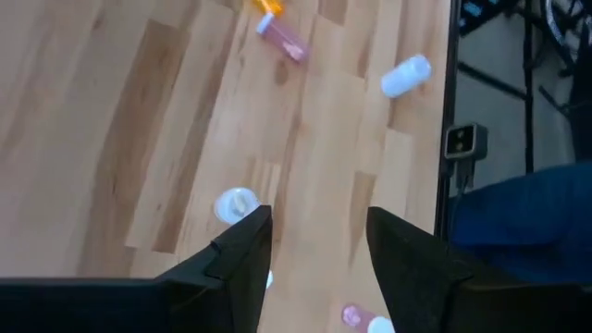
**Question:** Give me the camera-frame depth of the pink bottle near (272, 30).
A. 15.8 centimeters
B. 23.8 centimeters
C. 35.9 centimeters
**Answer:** C.

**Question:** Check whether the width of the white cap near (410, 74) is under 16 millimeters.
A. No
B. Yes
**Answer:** A.

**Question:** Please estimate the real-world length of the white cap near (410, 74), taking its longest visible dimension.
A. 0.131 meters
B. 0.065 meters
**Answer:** B.

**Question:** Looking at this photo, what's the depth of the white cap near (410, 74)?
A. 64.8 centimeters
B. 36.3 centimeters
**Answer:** B.

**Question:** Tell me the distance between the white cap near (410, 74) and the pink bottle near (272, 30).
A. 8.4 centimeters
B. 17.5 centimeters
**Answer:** B.

